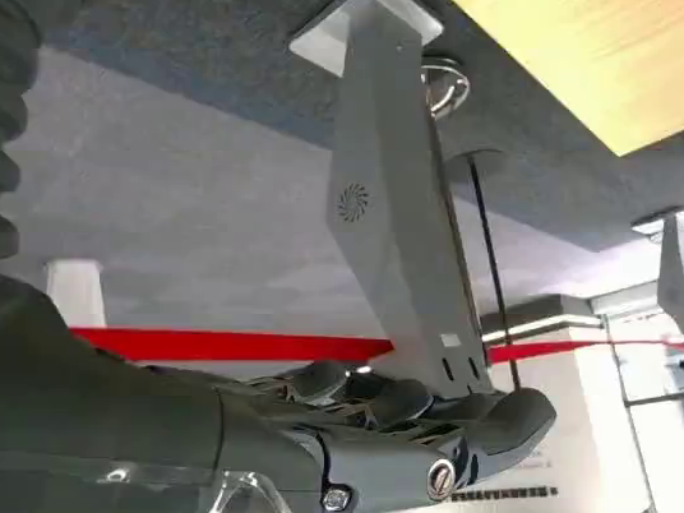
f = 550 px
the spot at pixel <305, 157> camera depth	2.04m
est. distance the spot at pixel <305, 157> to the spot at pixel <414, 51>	0.72m
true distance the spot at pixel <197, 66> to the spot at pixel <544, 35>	1.26m
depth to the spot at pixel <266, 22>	1.38m
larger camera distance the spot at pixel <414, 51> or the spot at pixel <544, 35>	The spot at pixel <414, 51>
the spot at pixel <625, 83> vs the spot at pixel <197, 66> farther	The spot at pixel <197, 66>
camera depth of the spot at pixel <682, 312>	3.04m
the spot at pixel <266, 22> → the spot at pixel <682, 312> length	2.86m
